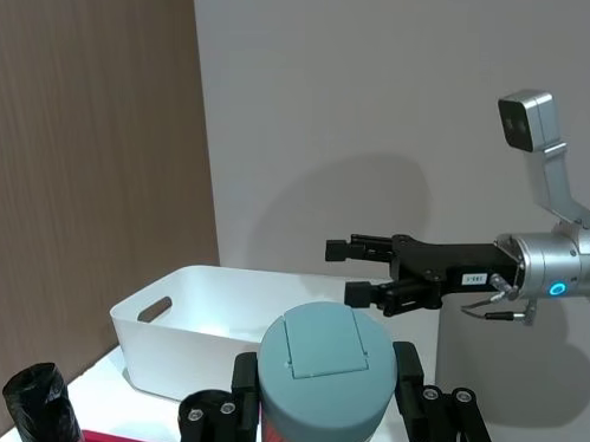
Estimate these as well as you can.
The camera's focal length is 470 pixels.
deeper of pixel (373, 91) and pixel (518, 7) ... Pixel (373, 91)
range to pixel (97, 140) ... 70 centimetres
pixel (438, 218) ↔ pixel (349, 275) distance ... 22 centimetres
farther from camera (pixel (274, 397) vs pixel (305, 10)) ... Pixel (305, 10)
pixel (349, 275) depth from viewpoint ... 96 centimetres
